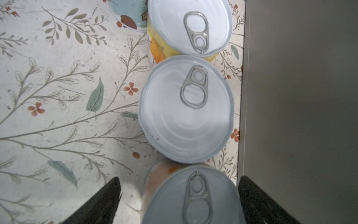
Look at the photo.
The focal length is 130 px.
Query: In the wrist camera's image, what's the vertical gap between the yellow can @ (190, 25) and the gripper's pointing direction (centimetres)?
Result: up by 10
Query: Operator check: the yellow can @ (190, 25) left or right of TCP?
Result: right
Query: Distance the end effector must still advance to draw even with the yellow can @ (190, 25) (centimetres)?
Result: 6
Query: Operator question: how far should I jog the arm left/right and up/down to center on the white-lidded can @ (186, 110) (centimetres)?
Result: right by 1 / up by 5
